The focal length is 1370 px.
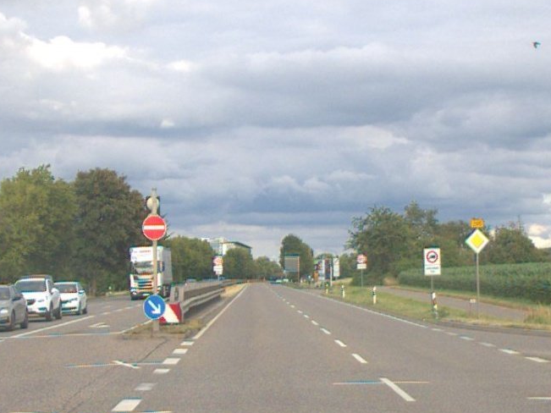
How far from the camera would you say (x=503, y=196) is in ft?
150

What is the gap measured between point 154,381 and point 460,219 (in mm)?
26658

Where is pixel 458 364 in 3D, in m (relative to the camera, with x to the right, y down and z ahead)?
(3.36, 2.77, 25.00)

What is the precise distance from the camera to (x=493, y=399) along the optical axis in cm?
1778

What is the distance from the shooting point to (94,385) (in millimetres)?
19785

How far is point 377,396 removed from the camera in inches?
700

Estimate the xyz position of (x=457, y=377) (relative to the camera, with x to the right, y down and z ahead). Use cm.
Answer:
(293, 261, 2183)

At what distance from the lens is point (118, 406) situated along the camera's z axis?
16.4 m

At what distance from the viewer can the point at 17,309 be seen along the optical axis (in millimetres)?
44003

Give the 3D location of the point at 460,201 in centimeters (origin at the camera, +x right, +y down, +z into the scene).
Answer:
(621, -16, 4595)

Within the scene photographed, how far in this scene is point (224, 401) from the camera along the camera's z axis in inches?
675

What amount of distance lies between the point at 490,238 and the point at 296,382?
25887mm

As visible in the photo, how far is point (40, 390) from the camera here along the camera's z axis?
19.1 m

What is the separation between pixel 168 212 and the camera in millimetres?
34908
